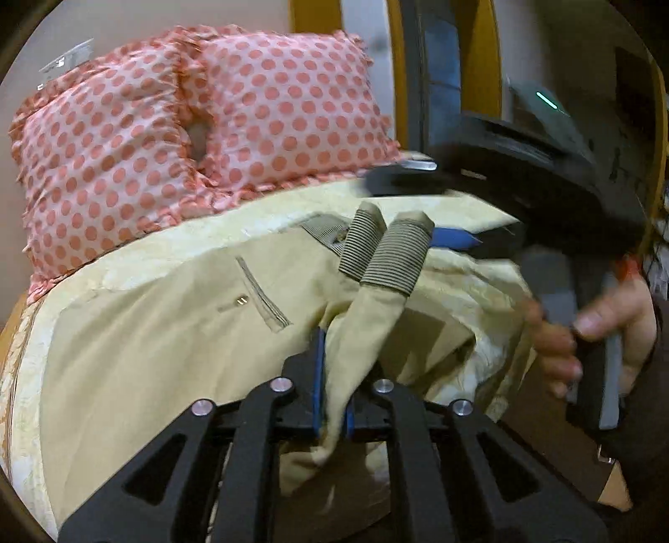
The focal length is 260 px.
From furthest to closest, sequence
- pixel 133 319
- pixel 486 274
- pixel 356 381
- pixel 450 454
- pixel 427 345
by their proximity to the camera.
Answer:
pixel 486 274 > pixel 133 319 > pixel 427 345 > pixel 356 381 > pixel 450 454

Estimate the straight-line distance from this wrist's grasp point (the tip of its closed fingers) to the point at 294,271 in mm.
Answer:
80

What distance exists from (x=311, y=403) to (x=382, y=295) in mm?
45

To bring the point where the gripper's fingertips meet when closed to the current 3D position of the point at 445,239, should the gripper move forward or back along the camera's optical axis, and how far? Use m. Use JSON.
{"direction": "forward", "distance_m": 0.065}

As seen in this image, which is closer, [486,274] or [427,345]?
[427,345]

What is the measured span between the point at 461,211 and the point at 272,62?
1.460 ft

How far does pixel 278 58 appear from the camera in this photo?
363 millimetres

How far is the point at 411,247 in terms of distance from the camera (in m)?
0.09

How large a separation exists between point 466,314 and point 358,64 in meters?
0.60

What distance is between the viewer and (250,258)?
0.21 meters

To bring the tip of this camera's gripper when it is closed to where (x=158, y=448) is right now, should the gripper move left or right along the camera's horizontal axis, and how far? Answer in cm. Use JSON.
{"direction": "left", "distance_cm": 4.7}

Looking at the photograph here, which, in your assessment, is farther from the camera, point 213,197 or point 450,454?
point 213,197

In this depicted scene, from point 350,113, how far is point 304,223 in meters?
0.35

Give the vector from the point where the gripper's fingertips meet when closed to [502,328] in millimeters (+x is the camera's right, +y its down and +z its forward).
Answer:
(121, 4, 21)

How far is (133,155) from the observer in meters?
0.31

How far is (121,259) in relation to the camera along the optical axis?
293mm

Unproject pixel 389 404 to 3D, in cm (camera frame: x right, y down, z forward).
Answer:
(1.7, 4.0, 7.1)

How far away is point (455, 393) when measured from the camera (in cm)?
12.0

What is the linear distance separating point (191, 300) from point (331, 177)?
1.264ft

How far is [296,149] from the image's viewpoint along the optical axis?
0.44m

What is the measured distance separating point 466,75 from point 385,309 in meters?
1.81

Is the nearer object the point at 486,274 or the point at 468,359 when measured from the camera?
the point at 468,359

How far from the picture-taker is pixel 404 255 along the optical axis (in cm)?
9.2

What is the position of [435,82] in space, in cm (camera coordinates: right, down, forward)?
(63.3, -119.9, 116.2)

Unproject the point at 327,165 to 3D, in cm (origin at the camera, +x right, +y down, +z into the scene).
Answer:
(-1.4, -21.8, 47.8)

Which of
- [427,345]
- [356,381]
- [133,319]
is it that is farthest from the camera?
[133,319]

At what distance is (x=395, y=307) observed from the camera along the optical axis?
0.293 ft
